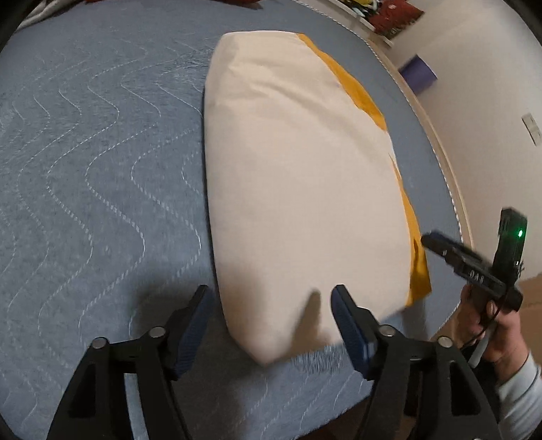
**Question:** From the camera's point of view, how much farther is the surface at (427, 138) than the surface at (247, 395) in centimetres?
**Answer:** 56.5 centimeters

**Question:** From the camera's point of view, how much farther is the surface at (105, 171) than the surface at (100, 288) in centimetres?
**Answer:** 2.7 centimeters

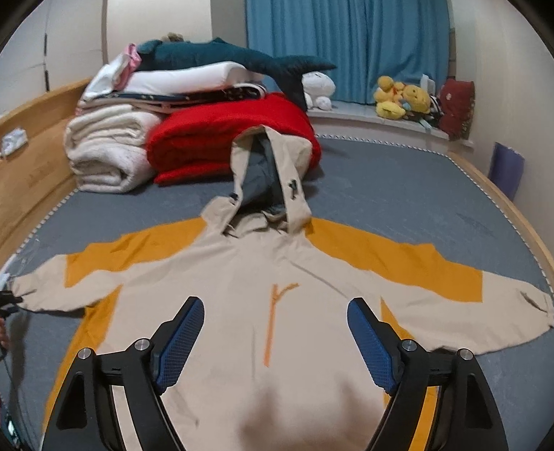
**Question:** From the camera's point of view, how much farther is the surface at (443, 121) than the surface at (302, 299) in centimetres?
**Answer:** 53.7 centimeters

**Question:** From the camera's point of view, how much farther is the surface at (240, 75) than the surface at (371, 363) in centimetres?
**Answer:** 53.2 centimeters

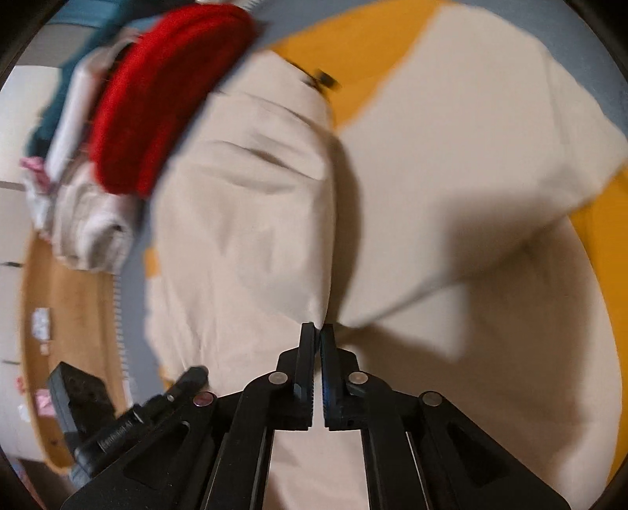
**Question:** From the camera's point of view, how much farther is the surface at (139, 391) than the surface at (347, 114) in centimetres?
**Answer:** 42.8 centimeters

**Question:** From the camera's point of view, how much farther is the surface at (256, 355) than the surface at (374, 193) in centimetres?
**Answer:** 3.6 centimeters

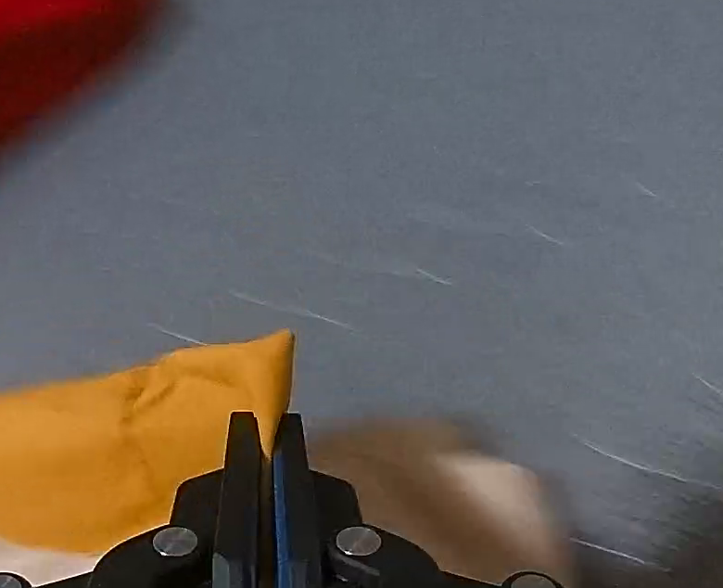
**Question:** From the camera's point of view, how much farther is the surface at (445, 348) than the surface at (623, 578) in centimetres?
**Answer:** 6.5 centimeters

